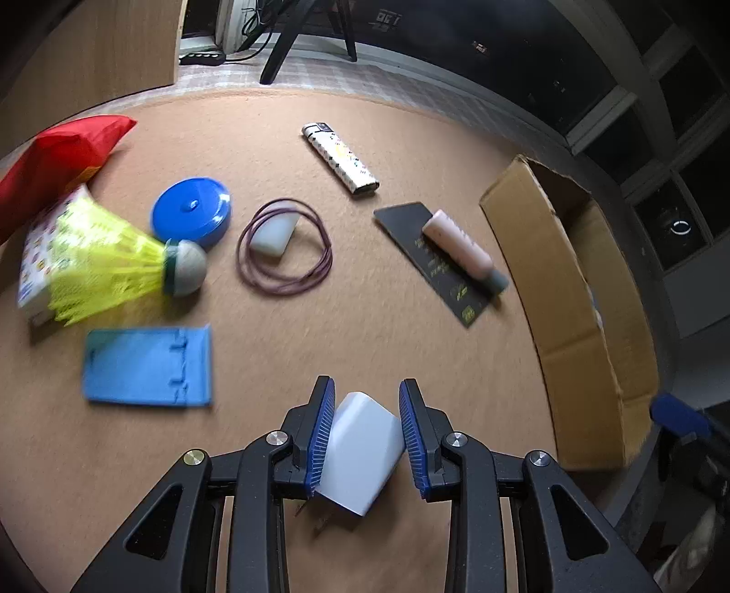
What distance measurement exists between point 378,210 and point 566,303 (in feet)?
0.485

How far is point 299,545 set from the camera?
0.323 feet

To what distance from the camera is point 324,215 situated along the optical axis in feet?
0.558

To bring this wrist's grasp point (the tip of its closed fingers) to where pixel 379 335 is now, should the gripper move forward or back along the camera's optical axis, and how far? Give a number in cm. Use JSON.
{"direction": "forward", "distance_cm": 2.3}

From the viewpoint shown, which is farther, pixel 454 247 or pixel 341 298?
pixel 454 247

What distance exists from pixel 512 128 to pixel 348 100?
372 millimetres

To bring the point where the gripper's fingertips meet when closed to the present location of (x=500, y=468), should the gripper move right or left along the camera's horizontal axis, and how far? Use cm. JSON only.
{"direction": "right", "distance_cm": 4.1}

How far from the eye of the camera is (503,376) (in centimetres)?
17.3

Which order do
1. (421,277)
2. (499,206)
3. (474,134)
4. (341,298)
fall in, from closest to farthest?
(341,298)
(421,277)
(499,206)
(474,134)

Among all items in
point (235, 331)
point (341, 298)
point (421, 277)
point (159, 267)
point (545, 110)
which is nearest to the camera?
point (159, 267)

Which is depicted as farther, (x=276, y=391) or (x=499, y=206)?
(x=499, y=206)

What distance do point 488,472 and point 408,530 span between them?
0.303 feet

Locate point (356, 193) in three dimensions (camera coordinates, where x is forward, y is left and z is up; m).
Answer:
(0.183, 0.007, 0.081)

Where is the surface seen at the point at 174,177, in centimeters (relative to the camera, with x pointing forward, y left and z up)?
(14.3, 13.1, 9.1)

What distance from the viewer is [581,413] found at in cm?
14.8

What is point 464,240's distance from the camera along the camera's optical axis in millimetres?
176

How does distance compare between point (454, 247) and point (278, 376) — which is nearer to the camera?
point (278, 376)

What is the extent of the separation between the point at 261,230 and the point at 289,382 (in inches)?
3.21

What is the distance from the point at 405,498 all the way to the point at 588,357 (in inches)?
5.82

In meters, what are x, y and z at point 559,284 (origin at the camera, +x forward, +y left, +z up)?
(0.166, -0.137, 0.019)

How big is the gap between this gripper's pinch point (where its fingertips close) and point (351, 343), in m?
0.025

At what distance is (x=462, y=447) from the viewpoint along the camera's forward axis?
0.246 ft

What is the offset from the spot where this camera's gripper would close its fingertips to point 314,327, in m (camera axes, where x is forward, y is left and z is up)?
(0.012, 0.027, 0.026)

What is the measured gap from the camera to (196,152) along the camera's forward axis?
156 mm

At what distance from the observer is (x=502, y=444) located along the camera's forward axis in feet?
0.507

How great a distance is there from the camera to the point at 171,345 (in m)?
0.110

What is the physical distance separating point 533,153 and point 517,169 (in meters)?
0.313
